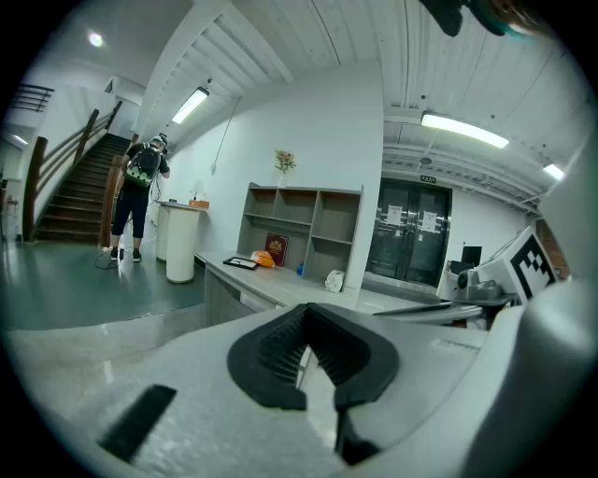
- Give me the depth of the surface at (240, 276). Measure in cm.
- 66 cm or so.
- Looking at this photo, is the surface at (337, 203) or the surface at (415, 297) farther from where the picture was taken?
- The surface at (415, 297), it's more distant.
- Report the point-to-point distance between the surface at (240, 276) and the surface at (371, 273). Measure in cm.
- About 307 cm.
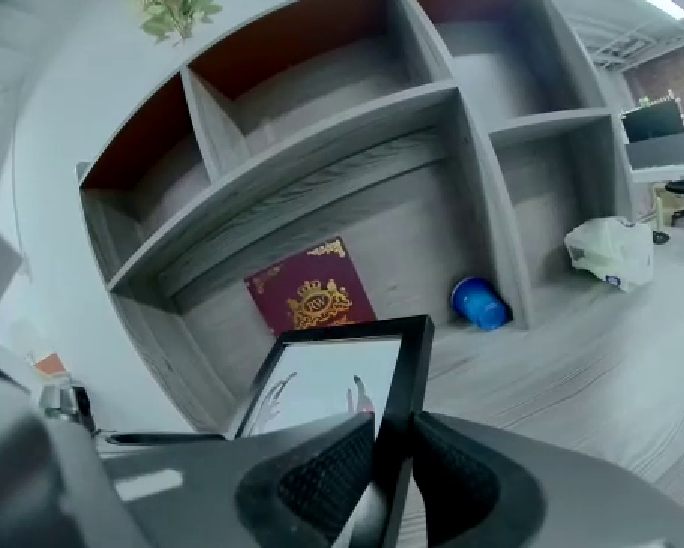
- Give me the depth of the surface at (476, 437). Measure in cm.
- 6 cm or so.
- Looking at this photo, is the surface at (189, 242) or the surface at (533, 340) farther from where the picture was taken?
- The surface at (189, 242), it's more distant.
- Report the point-to-point distance between the surface at (254, 367) and the surface at (189, 242). Measure in cm.
- About 27 cm.
